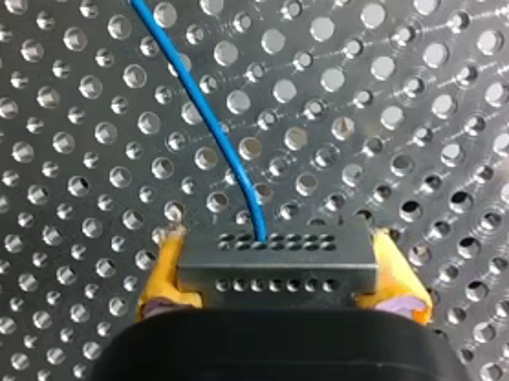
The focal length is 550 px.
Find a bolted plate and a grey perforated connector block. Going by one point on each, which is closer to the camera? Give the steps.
Bolted plate: pixel (423, 70), depth ≈ 21.6 cm
Grey perforated connector block: pixel (304, 270), depth ≈ 11.6 cm
Depths: 11.6 < 21.6
Answer: grey perforated connector block
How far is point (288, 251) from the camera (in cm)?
11.8
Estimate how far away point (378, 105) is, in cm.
22.1
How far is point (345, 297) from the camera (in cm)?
11.8
